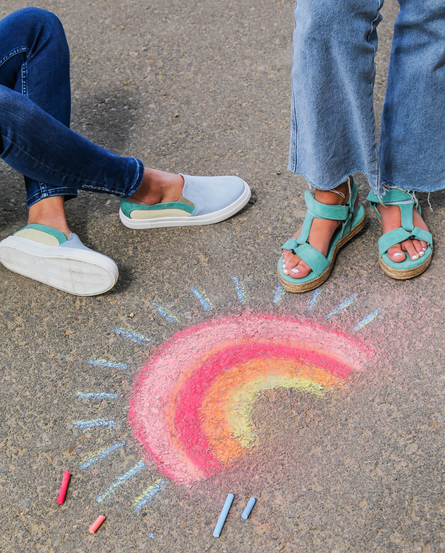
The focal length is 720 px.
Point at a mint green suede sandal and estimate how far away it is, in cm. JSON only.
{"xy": [335, 244], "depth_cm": 136.5}
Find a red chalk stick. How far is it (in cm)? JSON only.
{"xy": [63, 487], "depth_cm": 111.4}
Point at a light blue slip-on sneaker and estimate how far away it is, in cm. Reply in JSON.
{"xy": [191, 204], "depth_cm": 146.1}
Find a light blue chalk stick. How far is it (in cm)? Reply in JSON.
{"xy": [223, 515], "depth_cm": 107.7}
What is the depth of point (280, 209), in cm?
150.8
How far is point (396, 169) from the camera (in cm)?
133.9
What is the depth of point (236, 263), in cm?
140.7
